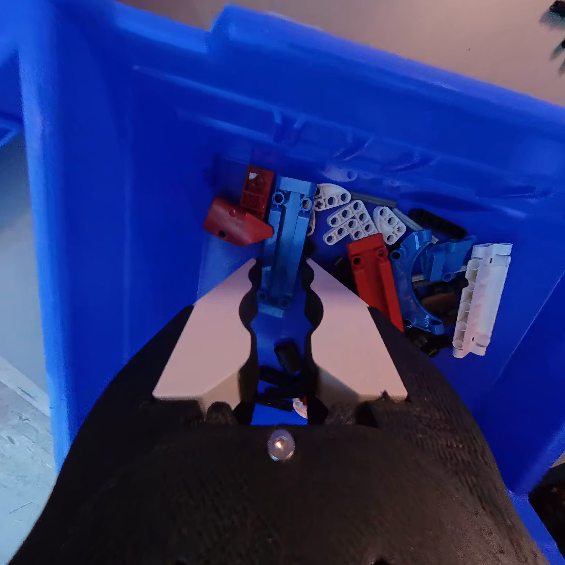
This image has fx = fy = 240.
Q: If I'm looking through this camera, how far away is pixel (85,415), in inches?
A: Somewhere near 3.1 inches.
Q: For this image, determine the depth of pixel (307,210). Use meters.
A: Looks like 0.140 meters.
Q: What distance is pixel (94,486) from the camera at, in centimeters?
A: Approximately 4.7 centimeters.
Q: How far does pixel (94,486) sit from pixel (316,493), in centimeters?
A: About 4.4 centimeters.
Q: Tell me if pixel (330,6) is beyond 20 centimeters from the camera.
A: No.
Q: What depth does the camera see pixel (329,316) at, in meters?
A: Looks like 0.090 meters.
